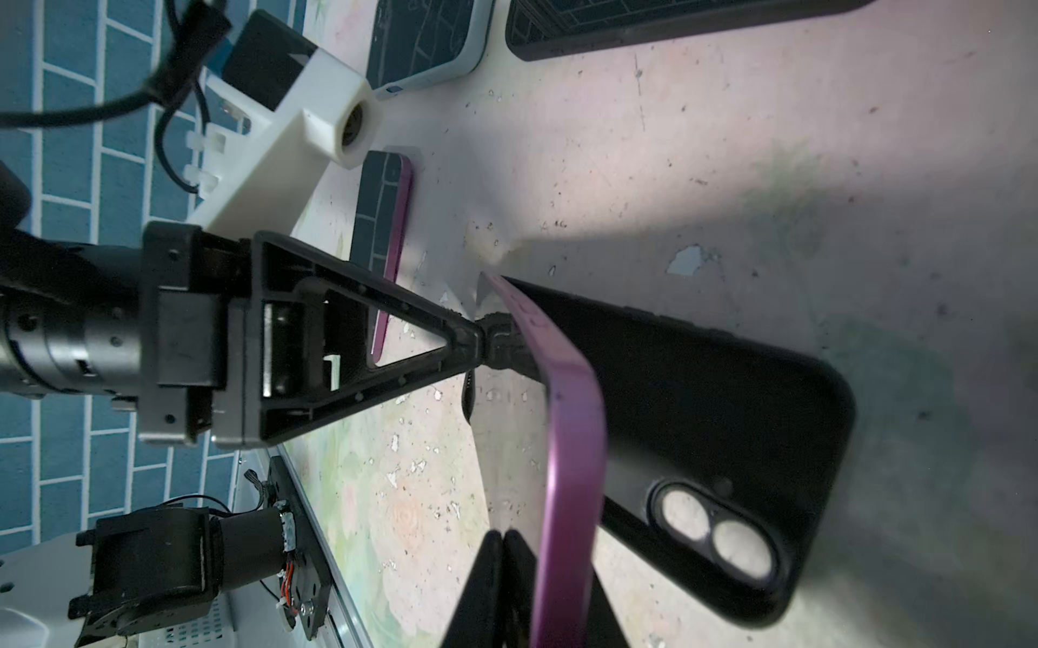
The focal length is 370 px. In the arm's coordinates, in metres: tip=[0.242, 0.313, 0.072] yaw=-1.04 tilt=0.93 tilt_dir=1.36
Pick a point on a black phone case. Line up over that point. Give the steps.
Black phone case: pixel (701, 404)
Where the gripper would land: (627, 499)
Offset right in the picture ≈ 0.028 m
Offset up in the picture ≈ 0.034 m
Picture right, in the arm's axes = (cos(yaw), sin(yaw)) = (cos(-1.04), sin(-1.04)) = (0.506, -0.862)
Picture up, in the arm's axes = (-sin(yaw), cos(yaw)) = (0.862, 0.506)
Move = offset right × picture right + offset up × picture up = 0.028 × (0.506, -0.862) + 0.034 × (0.862, 0.506) = (0.043, -0.007) m
Goal = tip + move = (0.242, 0.313) + (0.043, -0.007) = (0.285, 0.306) m
Length of the move = √(0.043² + (-0.007)²) = 0.044 m
Lined up before moving (within 0.02 m)? 0.044 ≥ 0.02, so no
